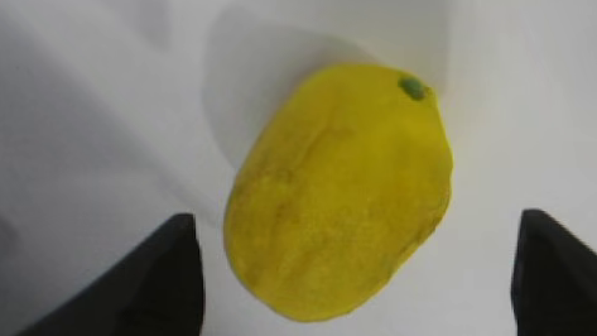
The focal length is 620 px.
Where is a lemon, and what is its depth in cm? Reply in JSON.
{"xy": [341, 186], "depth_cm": 12.6}
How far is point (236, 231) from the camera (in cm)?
14.0
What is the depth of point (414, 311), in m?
0.189
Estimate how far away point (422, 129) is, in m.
0.132
